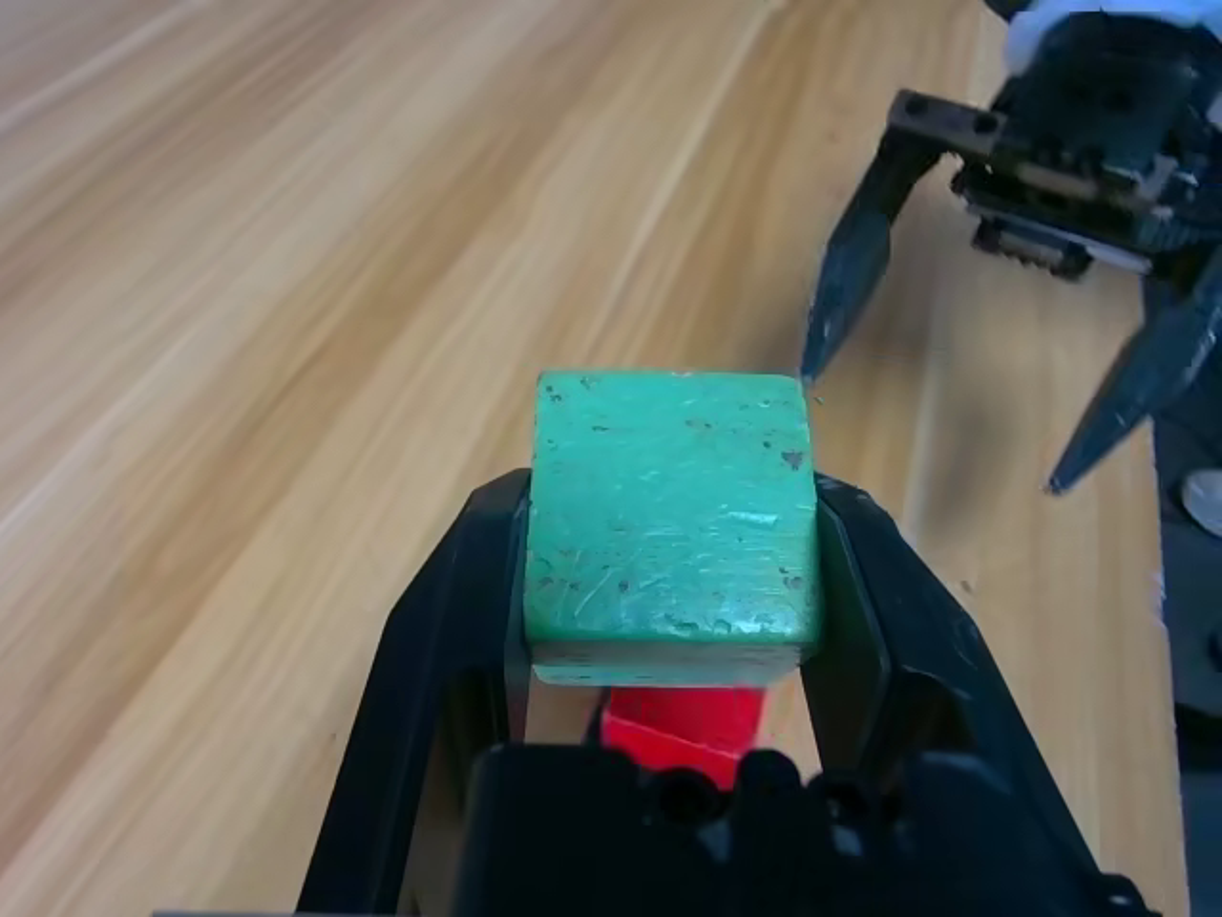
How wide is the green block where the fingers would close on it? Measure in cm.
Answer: 3.9 cm
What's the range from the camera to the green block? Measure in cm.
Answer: Approximately 10.2 cm.
